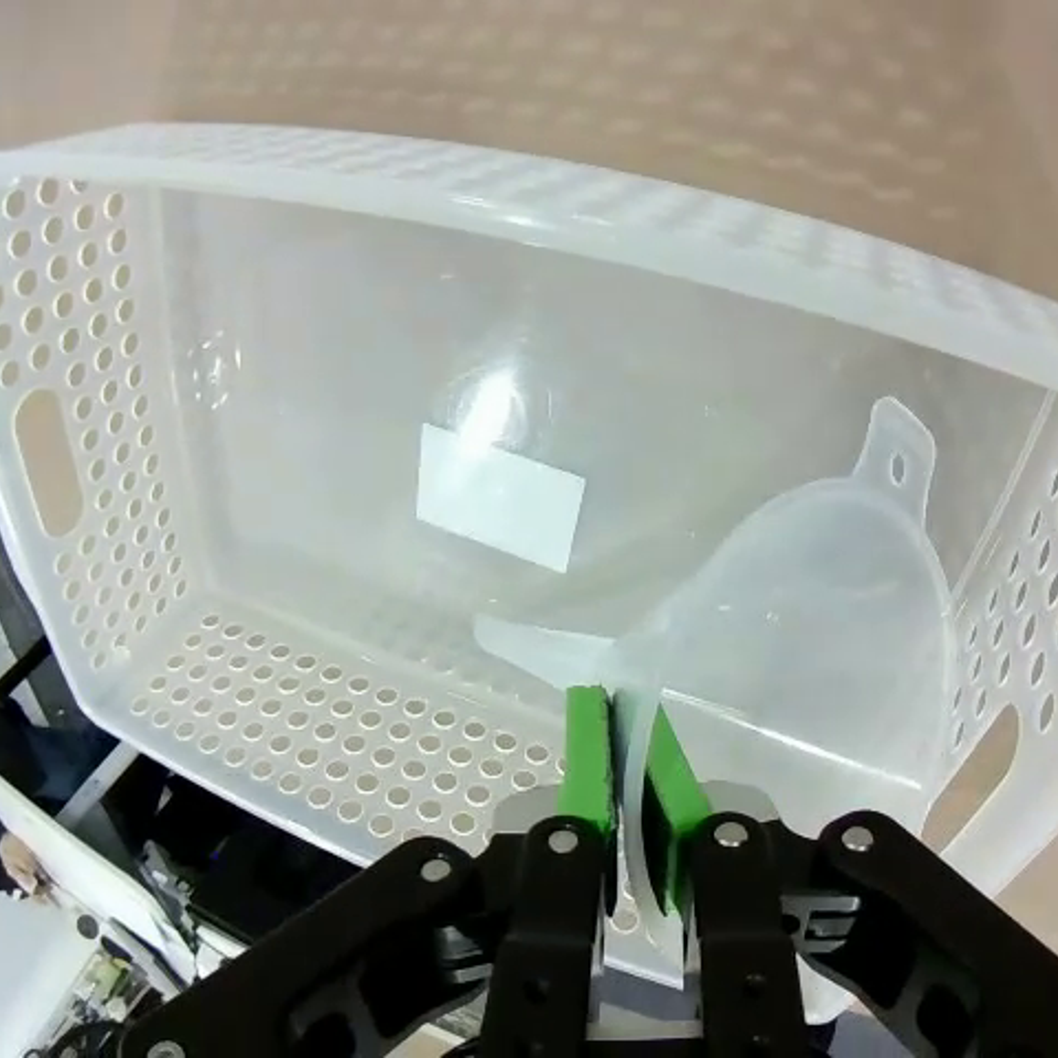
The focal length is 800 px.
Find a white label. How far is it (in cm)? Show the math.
Position in the image: (503, 492)
Edge pixels: (420, 471), (575, 527)
Size in the image = sqrt((575 - 420)**2 + (527 - 471)**2) = 165 px
True size ~ 5.1 cm
Distance from the camera = focal length * true size / size in the image = 800 * 5.1 / 165 = 24.7 cm
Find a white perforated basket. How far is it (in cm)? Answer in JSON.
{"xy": [62, 397], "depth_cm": 19.5}
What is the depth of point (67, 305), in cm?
18.3
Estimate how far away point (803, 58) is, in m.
0.14
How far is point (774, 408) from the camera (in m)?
0.19
